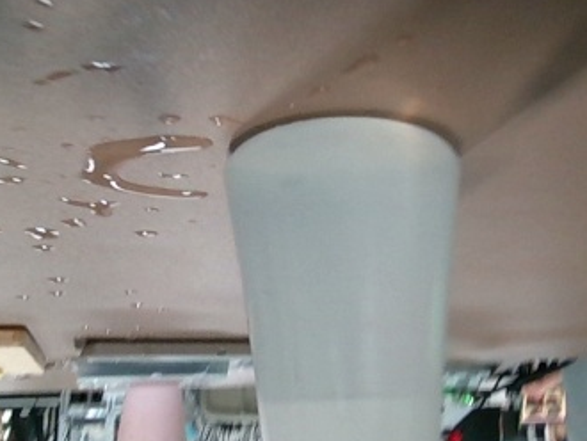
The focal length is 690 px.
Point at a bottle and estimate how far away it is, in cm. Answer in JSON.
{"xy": [345, 308], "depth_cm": 18.3}
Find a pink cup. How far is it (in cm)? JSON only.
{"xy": [150, 427], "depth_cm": 68.8}
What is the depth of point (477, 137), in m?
0.201
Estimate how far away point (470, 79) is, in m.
0.164
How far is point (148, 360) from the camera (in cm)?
66.2
